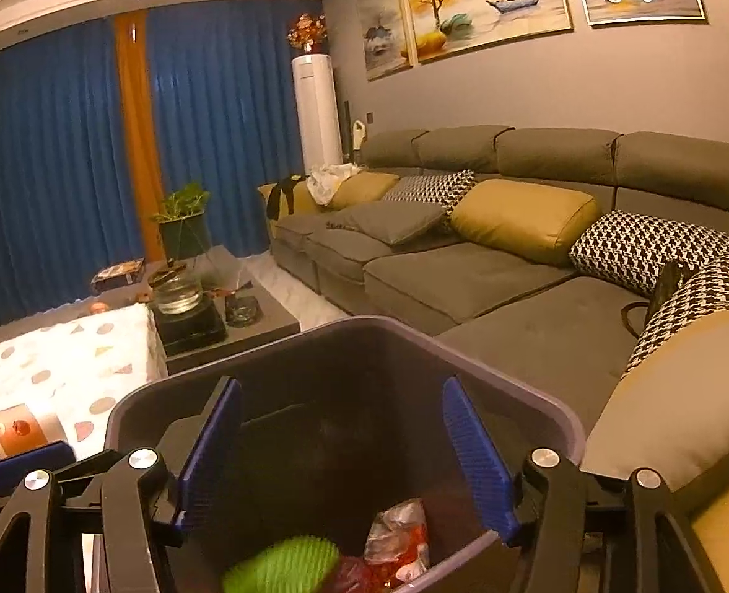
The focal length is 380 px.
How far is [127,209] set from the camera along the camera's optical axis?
8.687ft

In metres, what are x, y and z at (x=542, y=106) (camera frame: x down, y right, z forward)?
(-0.925, 0.894, 1.585)

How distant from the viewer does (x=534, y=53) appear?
4.886ft

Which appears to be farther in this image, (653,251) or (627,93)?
(627,93)

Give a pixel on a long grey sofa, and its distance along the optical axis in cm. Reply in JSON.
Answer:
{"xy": [467, 269], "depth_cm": 131.6}

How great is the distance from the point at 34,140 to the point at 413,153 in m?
3.000

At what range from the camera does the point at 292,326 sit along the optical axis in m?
1.016

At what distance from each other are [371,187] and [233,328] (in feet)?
5.099

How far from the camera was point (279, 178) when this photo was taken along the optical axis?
10.696 feet

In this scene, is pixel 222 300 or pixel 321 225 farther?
pixel 321 225

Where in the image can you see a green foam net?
(282, 582)

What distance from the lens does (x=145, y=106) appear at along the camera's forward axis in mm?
2486

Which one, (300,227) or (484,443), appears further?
(300,227)

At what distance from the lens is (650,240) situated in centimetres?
90.9

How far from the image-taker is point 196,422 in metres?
0.090

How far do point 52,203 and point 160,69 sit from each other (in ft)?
4.705

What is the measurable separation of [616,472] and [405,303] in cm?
103.8

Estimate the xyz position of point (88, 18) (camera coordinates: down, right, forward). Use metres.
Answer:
(-2.315, -2.237, 1.902)

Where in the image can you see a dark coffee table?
[269,330]

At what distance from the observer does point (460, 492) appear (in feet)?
0.826
